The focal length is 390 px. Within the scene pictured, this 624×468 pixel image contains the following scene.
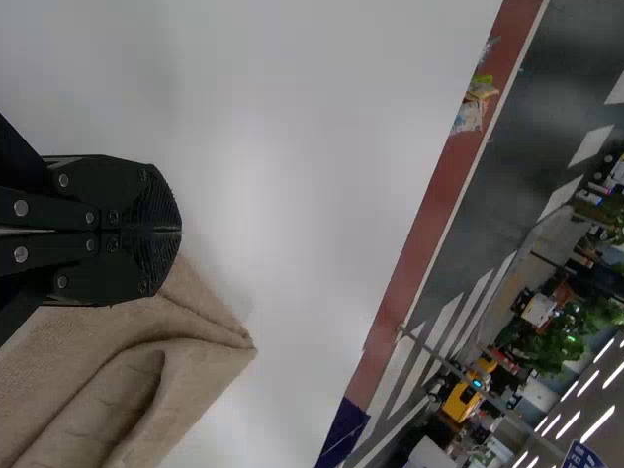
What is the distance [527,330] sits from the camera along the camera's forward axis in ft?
31.798

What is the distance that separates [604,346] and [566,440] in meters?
3.109

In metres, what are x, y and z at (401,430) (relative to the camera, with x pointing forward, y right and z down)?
(7.103, 1.648, 3.605)

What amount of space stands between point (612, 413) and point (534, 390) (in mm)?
2522

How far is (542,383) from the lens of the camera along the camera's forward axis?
9.865m

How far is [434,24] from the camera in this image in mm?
359

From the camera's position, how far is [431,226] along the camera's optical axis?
295.6 centimetres

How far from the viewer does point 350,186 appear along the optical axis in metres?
0.402

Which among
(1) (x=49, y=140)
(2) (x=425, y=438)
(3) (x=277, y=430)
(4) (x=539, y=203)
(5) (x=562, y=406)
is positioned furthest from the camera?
(5) (x=562, y=406)

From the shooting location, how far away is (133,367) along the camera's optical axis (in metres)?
0.290

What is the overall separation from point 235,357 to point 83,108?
242mm

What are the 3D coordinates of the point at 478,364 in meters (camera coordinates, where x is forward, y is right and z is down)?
(8.505, 3.644, 2.866)

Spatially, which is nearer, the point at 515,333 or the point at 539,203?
the point at 539,203

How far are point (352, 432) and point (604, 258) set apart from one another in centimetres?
936.3

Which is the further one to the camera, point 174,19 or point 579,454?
point 579,454

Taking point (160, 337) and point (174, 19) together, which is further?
point (160, 337)

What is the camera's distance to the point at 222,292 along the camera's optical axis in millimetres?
349

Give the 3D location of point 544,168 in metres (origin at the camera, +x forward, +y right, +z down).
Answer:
(4.617, 2.786, -0.783)

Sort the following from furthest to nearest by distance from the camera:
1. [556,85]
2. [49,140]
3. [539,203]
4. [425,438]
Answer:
[425,438] > [539,203] > [556,85] > [49,140]

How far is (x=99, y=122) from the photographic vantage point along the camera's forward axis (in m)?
0.206

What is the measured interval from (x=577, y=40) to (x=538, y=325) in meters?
6.776

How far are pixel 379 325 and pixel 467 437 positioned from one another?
7453 mm

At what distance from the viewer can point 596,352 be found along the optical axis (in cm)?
1017.5
